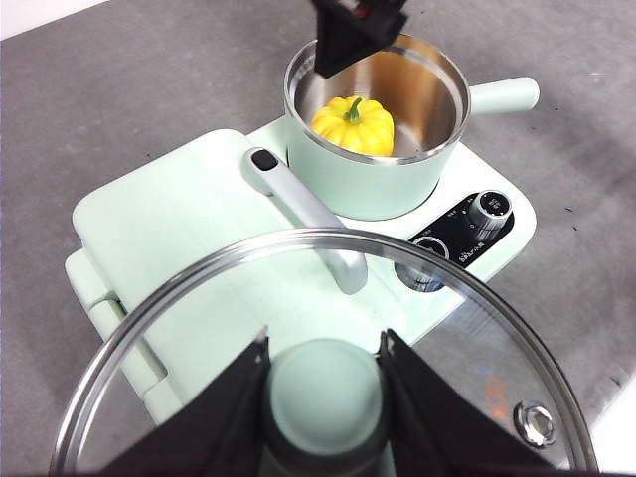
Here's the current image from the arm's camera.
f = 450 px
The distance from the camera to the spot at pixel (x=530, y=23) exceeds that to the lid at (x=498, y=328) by 51cm.
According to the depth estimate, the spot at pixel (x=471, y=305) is 17cm from the camera.
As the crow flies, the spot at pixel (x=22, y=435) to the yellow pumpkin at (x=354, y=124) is 37cm.
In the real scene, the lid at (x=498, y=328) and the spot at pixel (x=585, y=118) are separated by 53cm, point to point.
